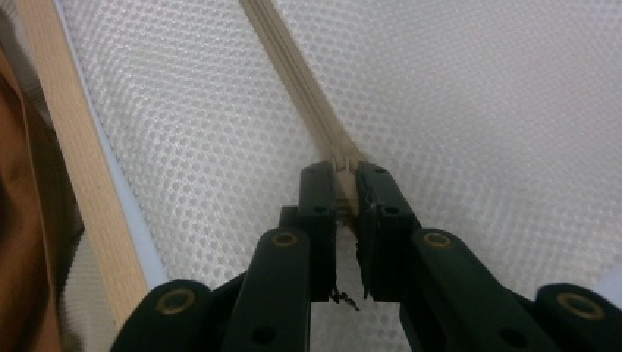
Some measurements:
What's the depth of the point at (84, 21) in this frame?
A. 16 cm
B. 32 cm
A
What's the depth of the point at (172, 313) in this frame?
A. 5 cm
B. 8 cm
A
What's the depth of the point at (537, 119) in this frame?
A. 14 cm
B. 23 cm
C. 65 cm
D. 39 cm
A
